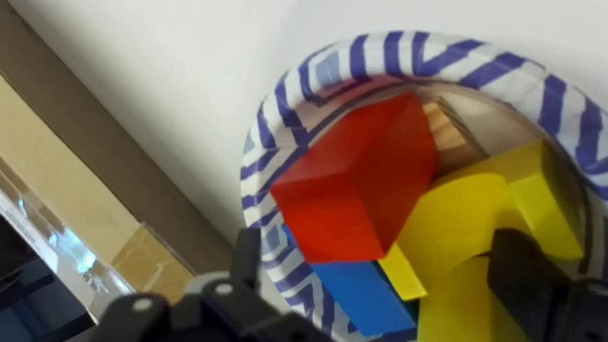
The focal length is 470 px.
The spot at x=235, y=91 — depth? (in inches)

9.0 inches

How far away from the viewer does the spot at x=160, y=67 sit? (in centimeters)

24.7 centimeters

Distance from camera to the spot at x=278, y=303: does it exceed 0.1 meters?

Yes

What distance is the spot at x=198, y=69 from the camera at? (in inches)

9.2 inches

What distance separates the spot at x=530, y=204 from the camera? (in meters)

0.140 meters

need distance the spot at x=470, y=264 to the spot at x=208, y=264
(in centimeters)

12.9 centimeters

